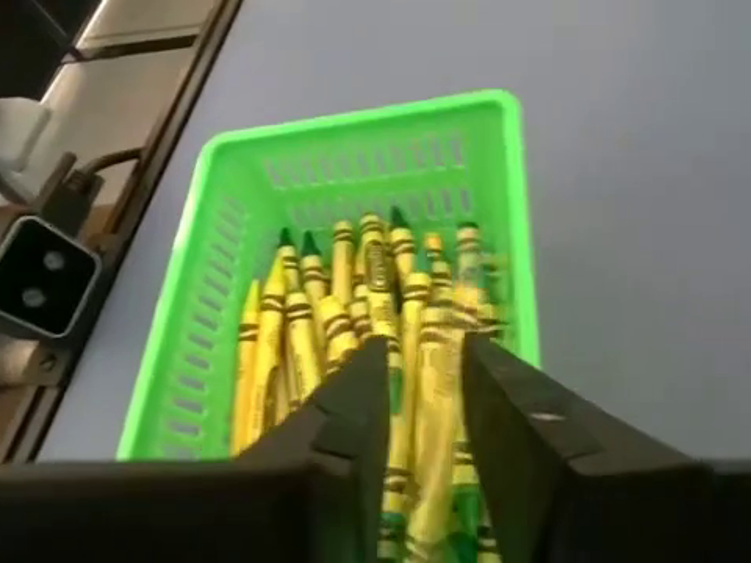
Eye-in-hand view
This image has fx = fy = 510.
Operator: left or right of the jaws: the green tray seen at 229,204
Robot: Relative to the gripper, the green tray seen at 229,204 is on the left.
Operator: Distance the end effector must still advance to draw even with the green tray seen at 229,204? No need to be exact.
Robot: The fingertips would draw even with the green tray seen at 229,204 after a forward move of 9 cm.
